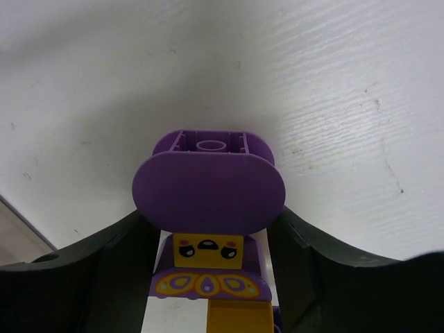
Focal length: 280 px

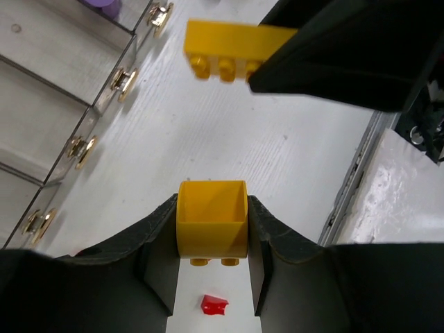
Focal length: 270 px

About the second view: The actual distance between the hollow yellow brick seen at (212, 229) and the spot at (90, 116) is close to 19.9 centimeters.
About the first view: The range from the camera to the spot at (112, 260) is 8.0 centimeters.
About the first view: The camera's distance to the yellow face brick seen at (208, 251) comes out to 12.7 centimeters.
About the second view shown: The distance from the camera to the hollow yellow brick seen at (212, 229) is 11.7 centimeters.
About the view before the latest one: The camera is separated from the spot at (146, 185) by 10.0 centimeters.
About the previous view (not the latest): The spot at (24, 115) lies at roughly 13.0 centimeters from the camera.
